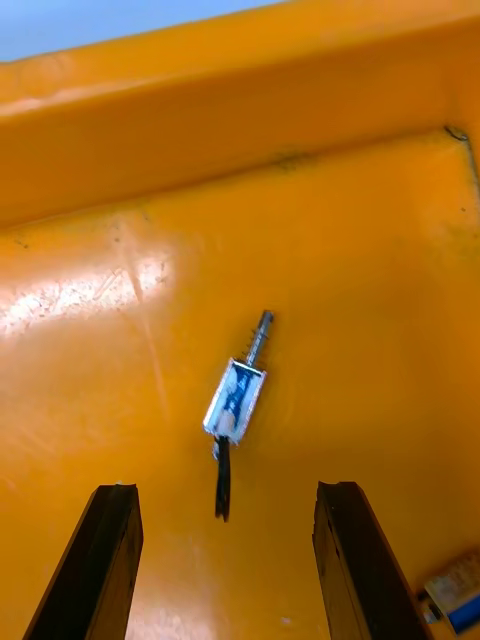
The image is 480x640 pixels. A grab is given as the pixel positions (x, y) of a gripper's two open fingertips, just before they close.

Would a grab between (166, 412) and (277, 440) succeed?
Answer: Yes

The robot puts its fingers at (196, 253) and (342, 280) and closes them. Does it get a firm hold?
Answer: No

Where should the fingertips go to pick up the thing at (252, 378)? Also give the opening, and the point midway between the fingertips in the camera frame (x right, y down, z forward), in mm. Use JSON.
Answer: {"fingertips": [[182, 392], [276, 416]], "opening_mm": 40, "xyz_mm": [0, 39, 162]}

